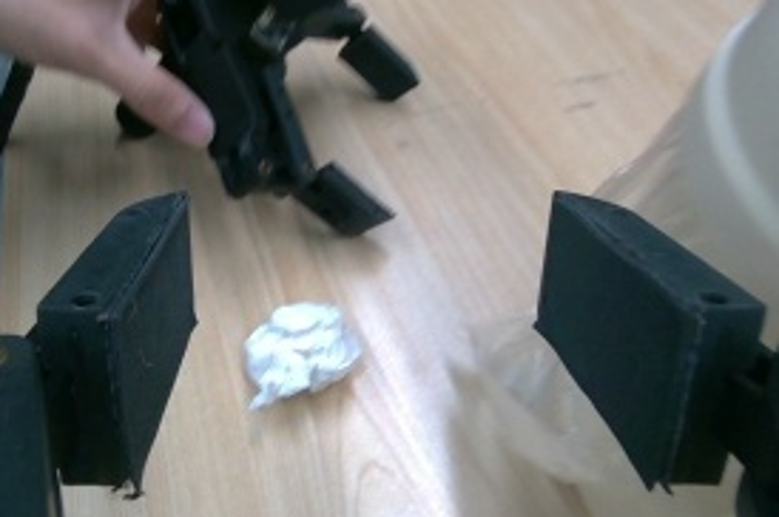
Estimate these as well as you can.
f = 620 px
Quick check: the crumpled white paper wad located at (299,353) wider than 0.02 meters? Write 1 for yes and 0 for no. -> 1
